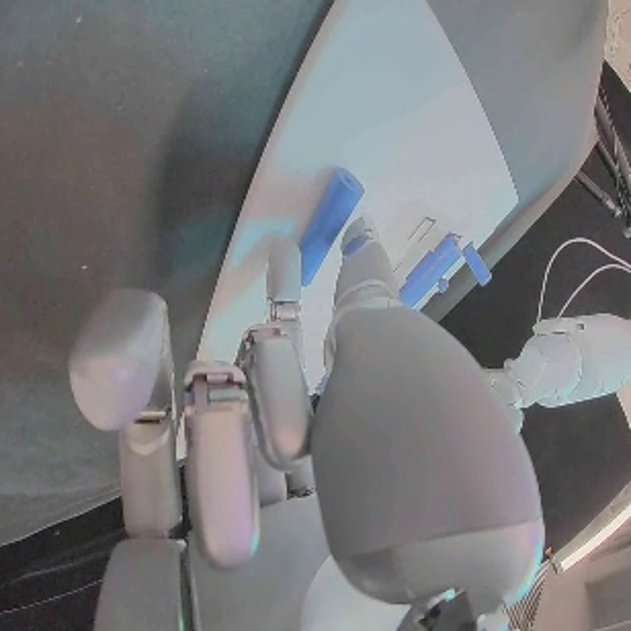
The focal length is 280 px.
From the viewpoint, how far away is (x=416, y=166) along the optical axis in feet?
0.46

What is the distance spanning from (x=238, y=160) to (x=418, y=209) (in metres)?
0.13

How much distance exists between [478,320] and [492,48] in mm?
746

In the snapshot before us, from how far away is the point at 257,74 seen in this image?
7.1 cm

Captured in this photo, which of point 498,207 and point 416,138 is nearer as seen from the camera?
point 416,138

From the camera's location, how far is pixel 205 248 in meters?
0.11

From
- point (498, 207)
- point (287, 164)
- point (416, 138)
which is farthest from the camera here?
point (498, 207)

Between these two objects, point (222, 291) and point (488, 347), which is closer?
point (222, 291)

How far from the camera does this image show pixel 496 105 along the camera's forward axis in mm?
131

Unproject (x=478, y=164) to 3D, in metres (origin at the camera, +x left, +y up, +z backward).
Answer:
(-0.120, 0.092, -0.174)

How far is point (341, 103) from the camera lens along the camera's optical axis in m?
0.09

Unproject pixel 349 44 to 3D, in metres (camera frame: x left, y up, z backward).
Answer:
(-0.010, 0.069, -0.071)

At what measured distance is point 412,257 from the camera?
0.20 meters

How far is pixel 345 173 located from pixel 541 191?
0.47m

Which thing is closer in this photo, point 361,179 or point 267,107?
point 267,107

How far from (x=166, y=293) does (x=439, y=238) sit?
180 millimetres

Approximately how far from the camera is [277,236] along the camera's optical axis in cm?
12.3

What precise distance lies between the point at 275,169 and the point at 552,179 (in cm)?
51.0

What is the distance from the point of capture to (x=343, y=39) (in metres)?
0.07

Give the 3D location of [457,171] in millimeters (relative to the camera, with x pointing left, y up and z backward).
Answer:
(-96, 80, -165)

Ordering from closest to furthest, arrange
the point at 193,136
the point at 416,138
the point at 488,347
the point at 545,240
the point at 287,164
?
1. the point at 193,136
2. the point at 287,164
3. the point at 416,138
4. the point at 545,240
5. the point at 488,347

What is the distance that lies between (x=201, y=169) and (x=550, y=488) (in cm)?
129.7

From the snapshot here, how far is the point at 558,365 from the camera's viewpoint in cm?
31.1
